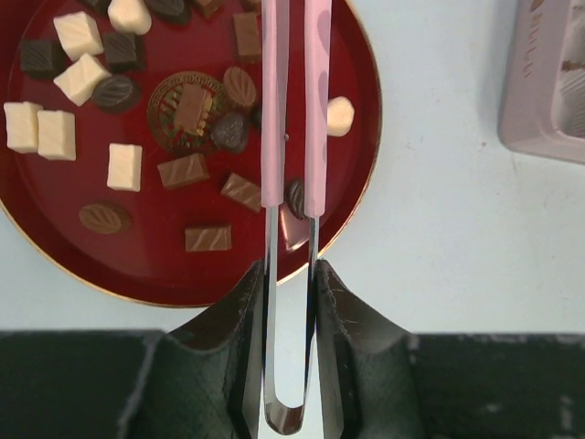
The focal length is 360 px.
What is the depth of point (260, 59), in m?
0.286
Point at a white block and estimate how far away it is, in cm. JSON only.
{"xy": [78, 31], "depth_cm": 26.5}
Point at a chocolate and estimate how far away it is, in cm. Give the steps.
Location: (184, 171)
Opposite edges: (161, 178), (206, 164)
Size in pixels = √((206 − 161)² + (178 − 164)²) = 47 px
Actual size ≈ 3.6 cm
Depth = focal length × actual size ÷ size in pixels = 360 × 3.6 ÷ 47 = 27.6 cm
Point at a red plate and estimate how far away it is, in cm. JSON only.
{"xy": [143, 264], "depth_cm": 29.2}
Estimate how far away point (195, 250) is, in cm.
28.0
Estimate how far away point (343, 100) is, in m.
0.286
